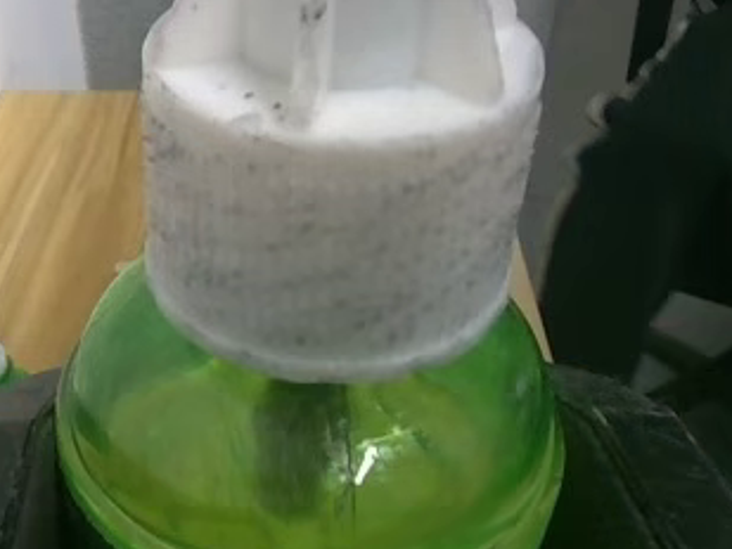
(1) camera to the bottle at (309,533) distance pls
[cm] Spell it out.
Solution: six centimetres
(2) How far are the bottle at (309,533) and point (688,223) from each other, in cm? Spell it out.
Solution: ninety-one centimetres
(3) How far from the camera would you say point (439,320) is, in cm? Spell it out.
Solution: six centimetres
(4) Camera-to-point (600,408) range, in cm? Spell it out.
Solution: eight centimetres
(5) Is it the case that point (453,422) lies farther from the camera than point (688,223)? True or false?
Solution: false
